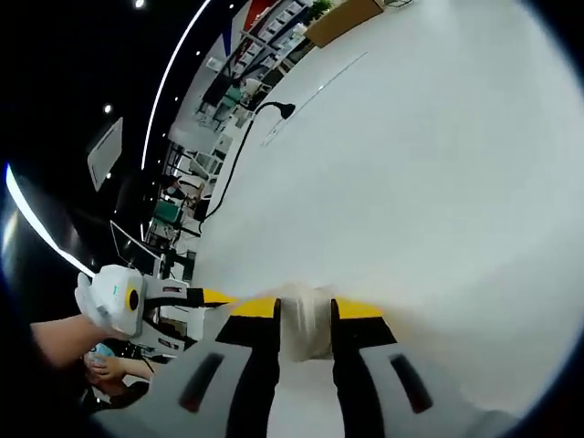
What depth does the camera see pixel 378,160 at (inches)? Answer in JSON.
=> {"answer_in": 5.7}
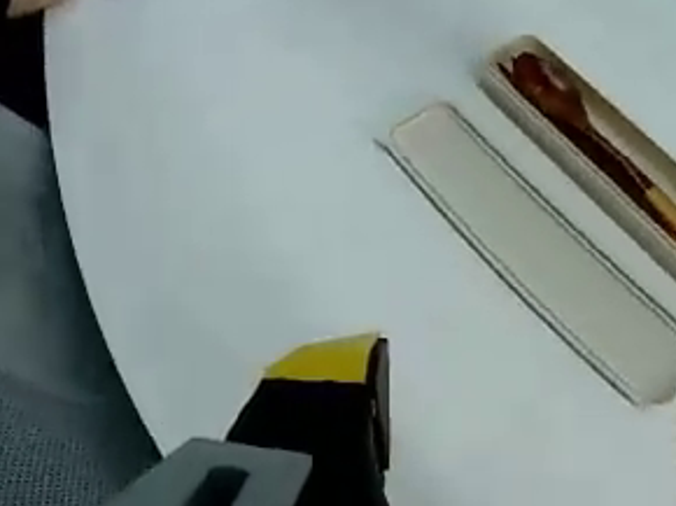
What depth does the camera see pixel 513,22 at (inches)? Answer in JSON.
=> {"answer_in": 13.8}
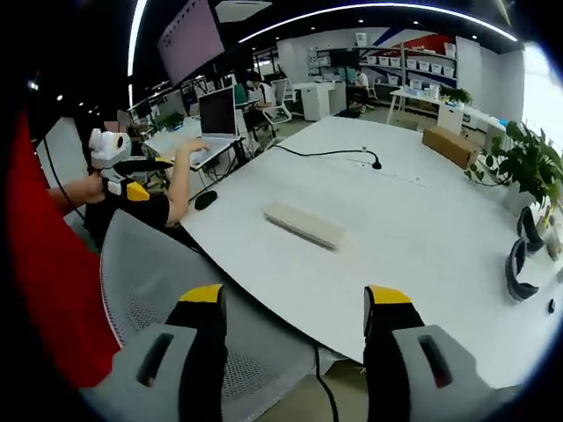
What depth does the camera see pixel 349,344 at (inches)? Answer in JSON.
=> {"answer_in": 9.9}
